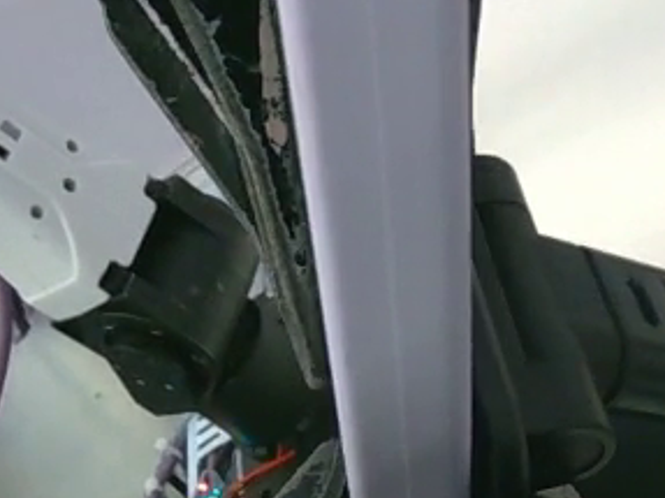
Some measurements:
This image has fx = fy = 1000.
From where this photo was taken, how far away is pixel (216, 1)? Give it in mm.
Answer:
Roughly 130 millimetres
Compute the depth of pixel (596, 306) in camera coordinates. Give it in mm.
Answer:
Roughly 125 millimetres
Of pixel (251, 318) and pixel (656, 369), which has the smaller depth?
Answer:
Pixel (656, 369)
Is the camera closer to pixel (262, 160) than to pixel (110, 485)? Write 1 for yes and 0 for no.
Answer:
1
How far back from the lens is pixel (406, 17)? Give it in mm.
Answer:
Roughly 71 millimetres
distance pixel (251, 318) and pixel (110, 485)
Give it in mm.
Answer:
Roughly 193 millimetres
